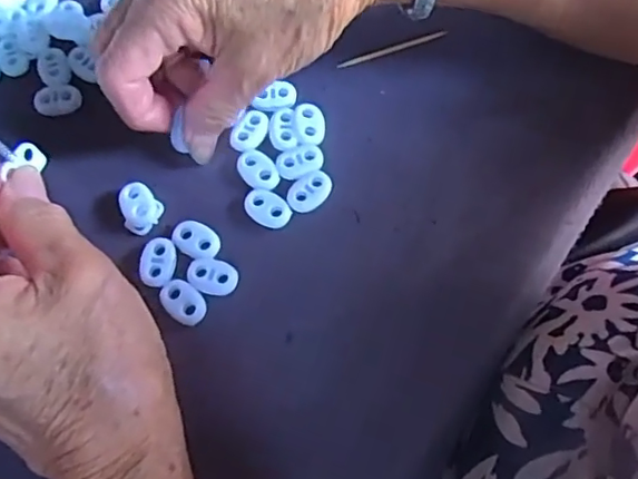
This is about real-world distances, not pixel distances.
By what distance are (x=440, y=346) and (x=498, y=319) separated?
2.9 centimetres

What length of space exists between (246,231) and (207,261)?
2.2 cm

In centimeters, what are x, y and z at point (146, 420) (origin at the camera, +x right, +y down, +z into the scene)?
(-5.4, 5.7, 19.8)

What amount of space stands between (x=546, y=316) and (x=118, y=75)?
8.52 inches

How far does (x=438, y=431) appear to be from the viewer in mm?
275

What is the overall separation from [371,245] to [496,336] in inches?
2.71

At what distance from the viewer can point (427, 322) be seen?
27.7 centimetres

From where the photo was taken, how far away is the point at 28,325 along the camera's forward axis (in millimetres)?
189

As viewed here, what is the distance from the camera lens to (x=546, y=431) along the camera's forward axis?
0.244m

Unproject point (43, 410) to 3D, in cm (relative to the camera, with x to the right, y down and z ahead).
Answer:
(-8.2, 5.1, 18.9)

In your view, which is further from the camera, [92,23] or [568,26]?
[92,23]

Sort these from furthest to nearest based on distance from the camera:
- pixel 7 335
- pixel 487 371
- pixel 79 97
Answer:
pixel 79 97 > pixel 487 371 > pixel 7 335

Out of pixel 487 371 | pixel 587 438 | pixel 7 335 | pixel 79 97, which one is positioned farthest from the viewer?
pixel 79 97

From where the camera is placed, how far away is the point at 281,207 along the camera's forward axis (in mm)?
289

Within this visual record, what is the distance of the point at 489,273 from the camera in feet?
0.916

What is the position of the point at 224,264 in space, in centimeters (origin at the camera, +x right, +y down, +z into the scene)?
(-4.2, 1.1, 28.0)

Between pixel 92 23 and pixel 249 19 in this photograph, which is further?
pixel 92 23

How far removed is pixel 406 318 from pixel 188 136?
130 millimetres

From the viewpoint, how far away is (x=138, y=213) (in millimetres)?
286

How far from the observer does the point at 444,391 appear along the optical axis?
274mm

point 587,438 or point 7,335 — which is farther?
point 587,438

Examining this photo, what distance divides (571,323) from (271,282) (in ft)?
0.440

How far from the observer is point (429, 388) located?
27.5 centimetres
